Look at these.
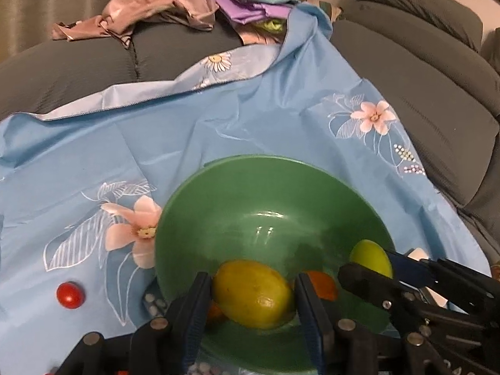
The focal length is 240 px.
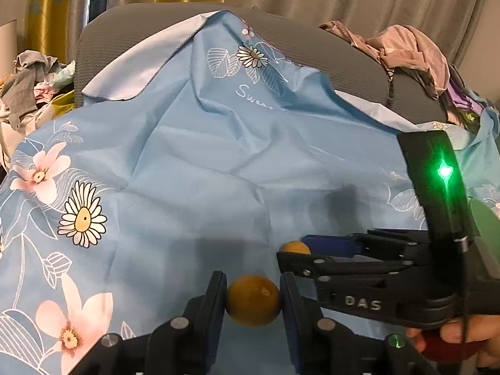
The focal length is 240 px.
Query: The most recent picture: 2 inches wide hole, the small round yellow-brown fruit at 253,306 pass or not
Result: Yes
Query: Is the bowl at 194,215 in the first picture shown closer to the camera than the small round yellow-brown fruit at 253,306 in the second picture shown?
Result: No
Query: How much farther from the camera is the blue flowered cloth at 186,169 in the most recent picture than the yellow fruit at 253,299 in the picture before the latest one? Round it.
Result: 5 inches
